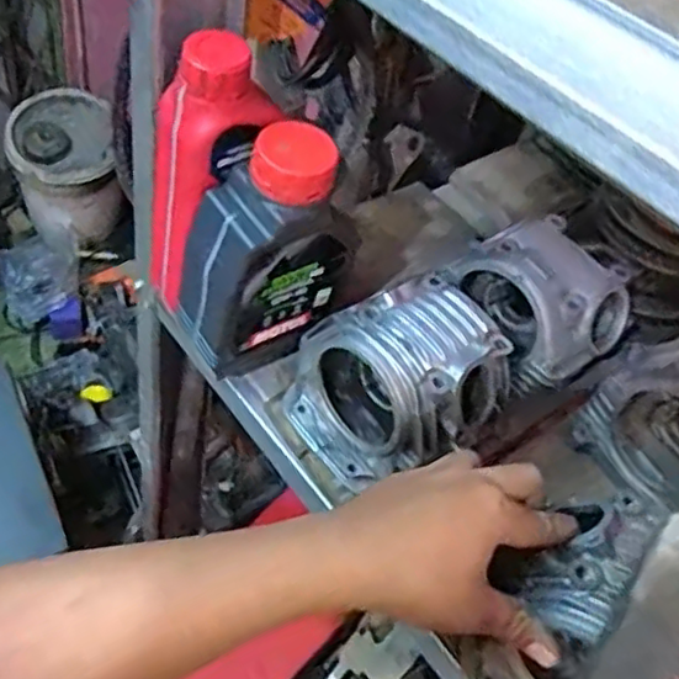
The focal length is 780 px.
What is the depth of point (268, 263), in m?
0.537
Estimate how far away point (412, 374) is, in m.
0.518
